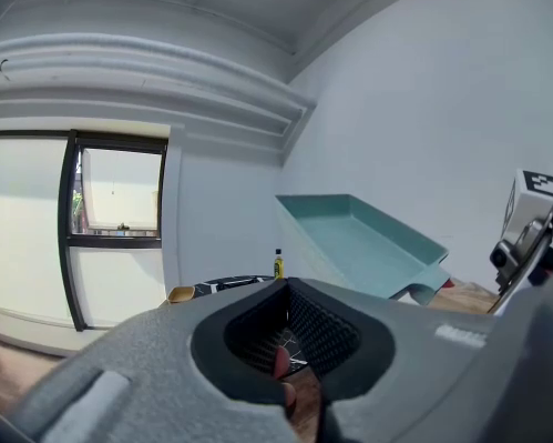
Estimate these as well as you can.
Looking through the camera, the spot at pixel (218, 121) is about 126.6 cm away.
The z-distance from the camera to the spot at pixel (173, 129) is 106.2 cm.
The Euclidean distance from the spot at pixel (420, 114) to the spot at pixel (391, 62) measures 42.0 cm.
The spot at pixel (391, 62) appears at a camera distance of 58.7 cm.
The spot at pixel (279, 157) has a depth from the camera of 158.9 cm.
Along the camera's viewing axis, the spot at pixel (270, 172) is 154.4 cm out.
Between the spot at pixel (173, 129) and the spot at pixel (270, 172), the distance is 91.4 cm.
